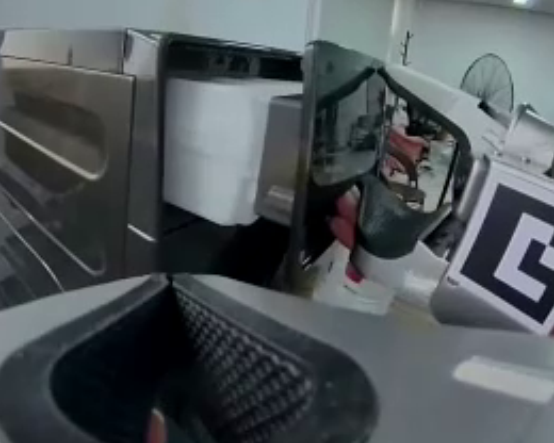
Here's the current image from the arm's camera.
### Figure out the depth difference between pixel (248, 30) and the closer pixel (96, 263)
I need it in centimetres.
117 cm

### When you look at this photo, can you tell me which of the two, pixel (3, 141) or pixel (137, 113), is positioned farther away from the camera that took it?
pixel (3, 141)

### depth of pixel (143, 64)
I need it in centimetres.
17 cm

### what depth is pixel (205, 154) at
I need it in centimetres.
19 cm

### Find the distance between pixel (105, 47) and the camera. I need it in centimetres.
17 cm

